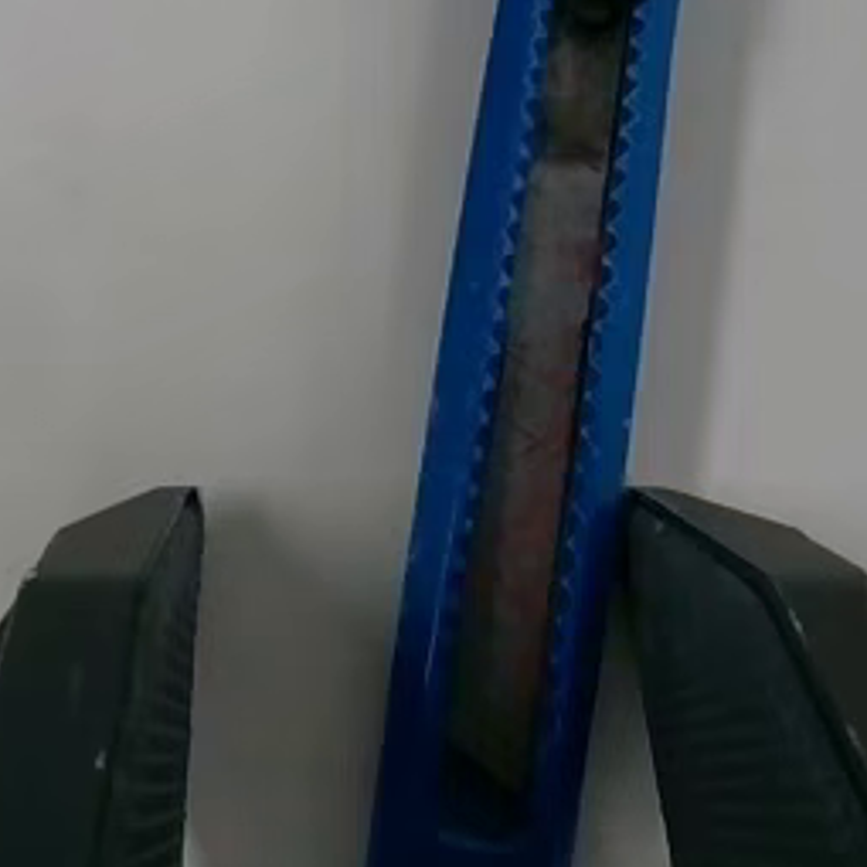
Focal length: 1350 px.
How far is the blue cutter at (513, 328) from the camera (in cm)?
9.6
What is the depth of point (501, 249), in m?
0.097
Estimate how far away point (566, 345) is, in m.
0.097
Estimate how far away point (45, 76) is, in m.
0.109
